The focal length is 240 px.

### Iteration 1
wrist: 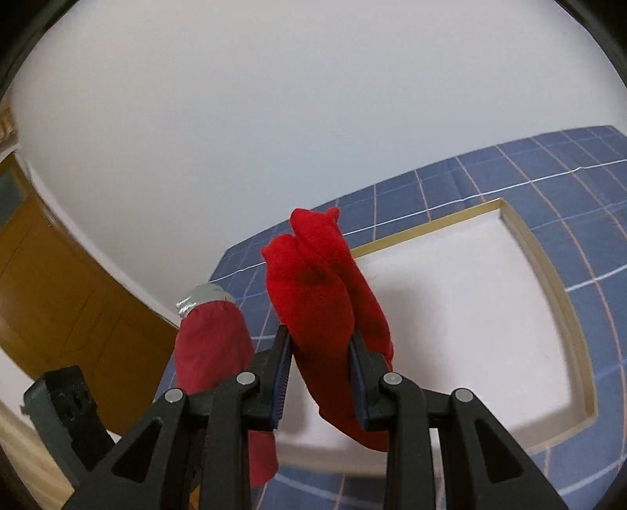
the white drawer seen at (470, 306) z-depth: 19.3 cm.
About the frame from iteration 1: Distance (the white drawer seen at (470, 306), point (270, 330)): 25.6 cm.
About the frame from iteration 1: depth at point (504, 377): 13.4 cm.

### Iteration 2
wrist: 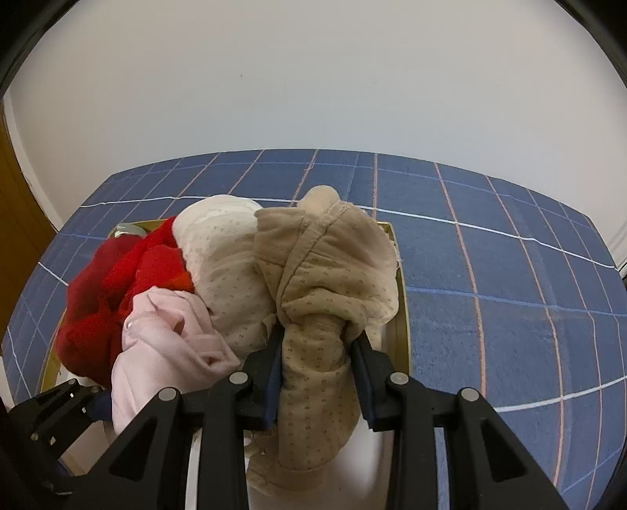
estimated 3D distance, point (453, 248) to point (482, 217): 9.6 cm.
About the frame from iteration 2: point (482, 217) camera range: 27.4 cm.

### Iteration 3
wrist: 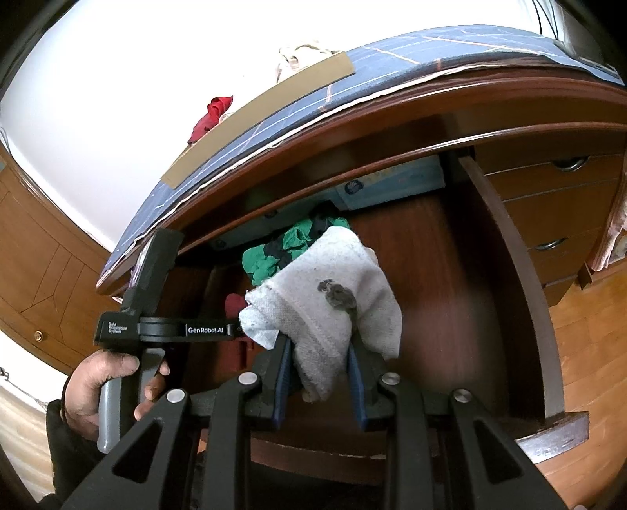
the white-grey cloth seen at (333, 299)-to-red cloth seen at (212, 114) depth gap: 19.5 cm.
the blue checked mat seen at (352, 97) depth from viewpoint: 13.5 cm.
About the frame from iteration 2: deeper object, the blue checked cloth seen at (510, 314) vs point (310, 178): Point (310, 178).
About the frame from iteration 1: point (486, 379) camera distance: 14.4 cm.
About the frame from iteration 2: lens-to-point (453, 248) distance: 24.3 cm.
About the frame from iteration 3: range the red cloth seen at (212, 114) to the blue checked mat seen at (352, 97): 28.3 cm.
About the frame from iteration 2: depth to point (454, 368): 16.4 cm.
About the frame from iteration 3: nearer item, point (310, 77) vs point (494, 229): Point (494, 229).
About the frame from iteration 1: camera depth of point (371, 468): 15.2 cm.
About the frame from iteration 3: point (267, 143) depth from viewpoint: 17.0 cm.
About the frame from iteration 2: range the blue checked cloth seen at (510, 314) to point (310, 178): 31.3 cm.
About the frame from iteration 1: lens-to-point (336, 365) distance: 10.4 cm.
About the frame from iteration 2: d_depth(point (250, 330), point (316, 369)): 2.3 cm.
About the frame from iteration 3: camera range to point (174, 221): 22.9 cm.
